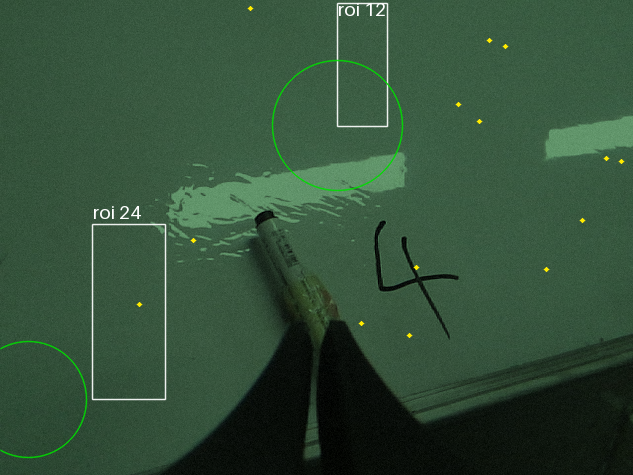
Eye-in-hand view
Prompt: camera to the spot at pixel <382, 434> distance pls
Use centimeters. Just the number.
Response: 7.1

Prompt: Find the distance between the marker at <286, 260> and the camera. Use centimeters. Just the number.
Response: 29.7

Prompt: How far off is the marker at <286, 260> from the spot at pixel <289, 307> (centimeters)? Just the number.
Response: 2.9

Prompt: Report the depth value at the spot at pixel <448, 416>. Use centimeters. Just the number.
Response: 30.5

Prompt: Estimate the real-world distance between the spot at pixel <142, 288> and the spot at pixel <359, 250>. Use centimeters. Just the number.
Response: 14.2

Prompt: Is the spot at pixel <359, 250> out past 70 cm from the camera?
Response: No

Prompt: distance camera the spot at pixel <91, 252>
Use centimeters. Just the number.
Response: 29.3

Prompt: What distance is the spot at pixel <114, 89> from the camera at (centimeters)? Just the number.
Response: 33.5

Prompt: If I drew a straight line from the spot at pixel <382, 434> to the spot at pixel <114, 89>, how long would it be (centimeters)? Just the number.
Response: 32.5

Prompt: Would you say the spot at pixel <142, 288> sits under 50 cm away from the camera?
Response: Yes

